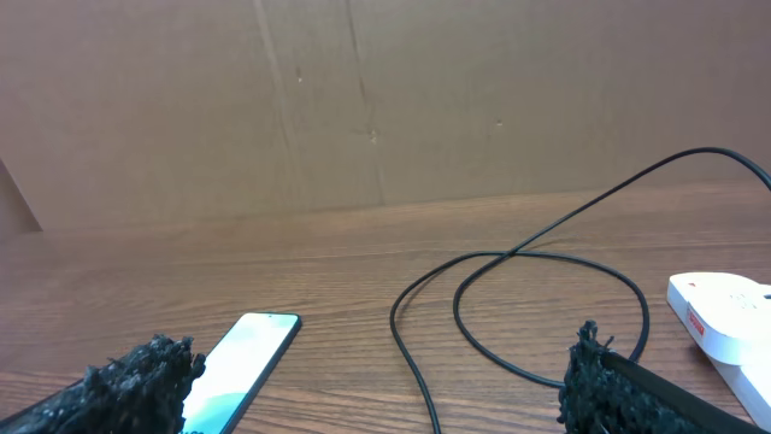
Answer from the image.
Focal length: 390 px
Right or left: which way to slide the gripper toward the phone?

Left.

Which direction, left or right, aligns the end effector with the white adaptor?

Right.

